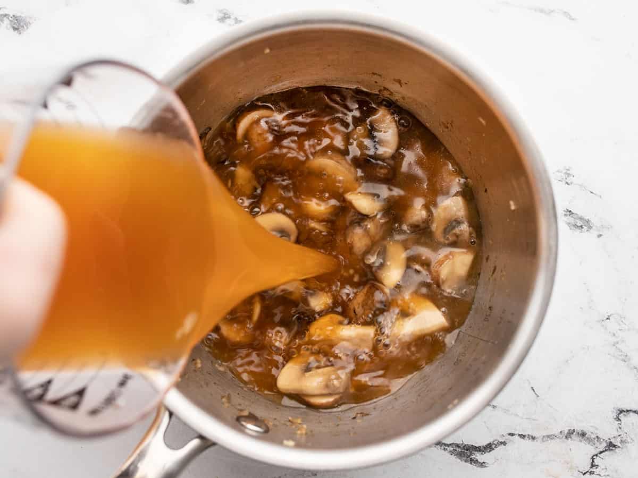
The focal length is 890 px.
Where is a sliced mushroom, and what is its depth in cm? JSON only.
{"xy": [312, 377], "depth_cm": 41.3}
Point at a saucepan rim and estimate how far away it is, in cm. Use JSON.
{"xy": [533, 305], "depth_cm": 37.5}
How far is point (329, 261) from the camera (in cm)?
43.3
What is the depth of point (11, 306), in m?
0.291
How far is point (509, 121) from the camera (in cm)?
38.0
